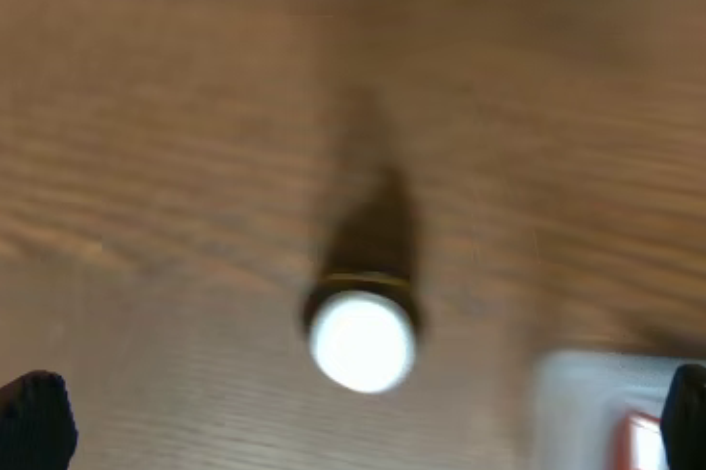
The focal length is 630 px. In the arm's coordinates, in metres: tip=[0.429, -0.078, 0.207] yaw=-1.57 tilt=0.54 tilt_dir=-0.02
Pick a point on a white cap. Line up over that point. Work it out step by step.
White cap: at (362, 336)
Going straight down, the gripper lands at: (347, 313)
Error right in the image ≈ 0.005 m
Error up in the image ≈ -0.007 m
Image right, in the arm's axes = (cos(yaw), sin(yaw)) = (cos(-1.57), sin(-1.57)) = (0.001, -1.000)
Image up, in the arm's axes = (-sin(yaw), cos(yaw)) = (1.000, 0.001)
Move = error right * image right + error up * image up = 0.005 * (0.001, -1.000) + (-0.007) * (1.000, 0.001) = (-0.007, -0.005) m
New position = tip + move = (0.429, -0.078) + (-0.007, -0.005) = (0.422, -0.083) m
Distance to move = sqrt((-0.007)^2 + (-0.005)^2) = 0.009 m
Lined up already (within 0.02 m)? 0.009 < 0.02, so yes
